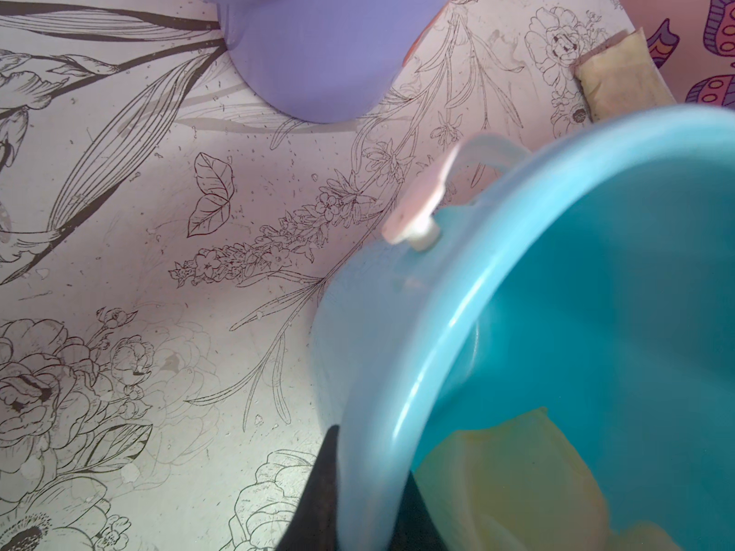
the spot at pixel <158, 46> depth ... 24.8 centimeters
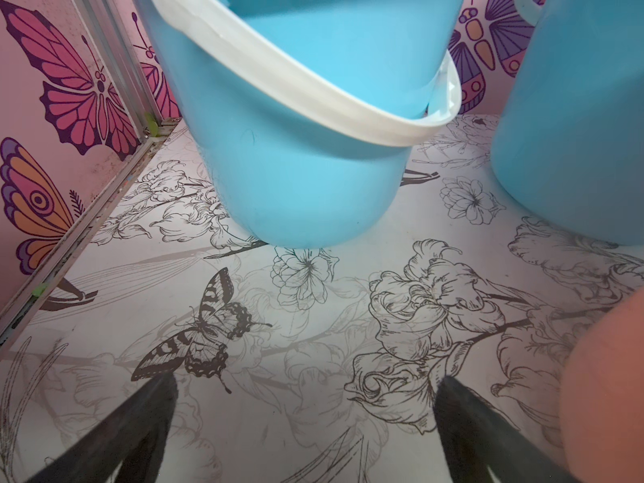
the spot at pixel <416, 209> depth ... 26.3 centimeters
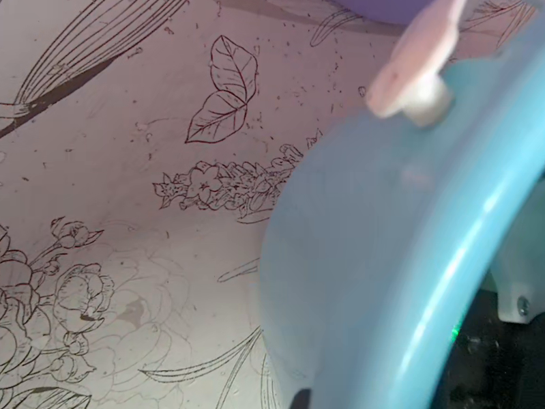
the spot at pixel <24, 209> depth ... 26.6 centimeters
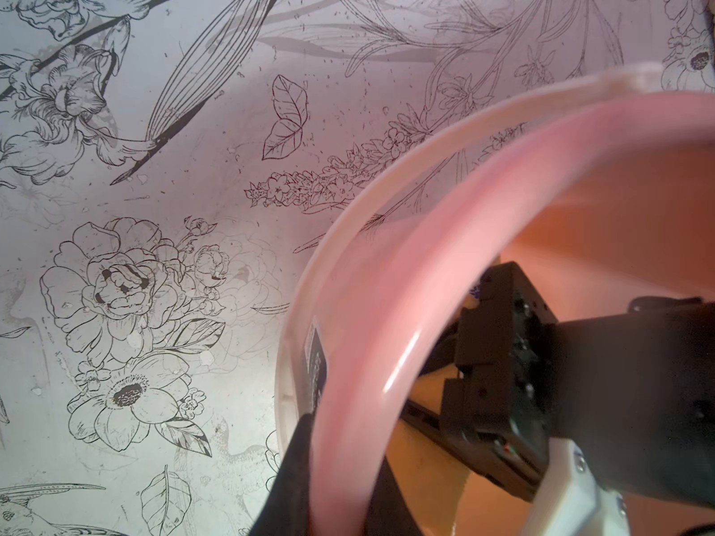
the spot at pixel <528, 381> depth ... 11.5 centimeters
